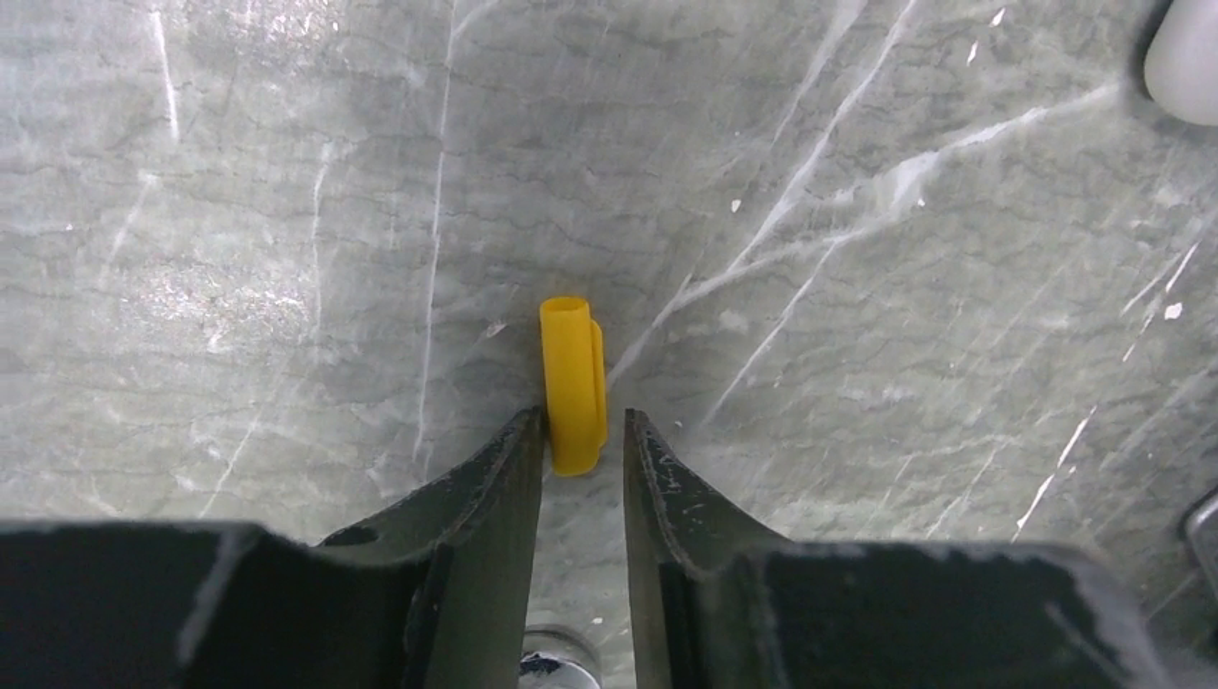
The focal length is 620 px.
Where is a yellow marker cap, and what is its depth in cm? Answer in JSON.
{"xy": [572, 345], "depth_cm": 13.9}
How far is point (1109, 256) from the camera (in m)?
0.182
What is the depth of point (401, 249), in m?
0.129
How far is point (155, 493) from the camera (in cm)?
13.5
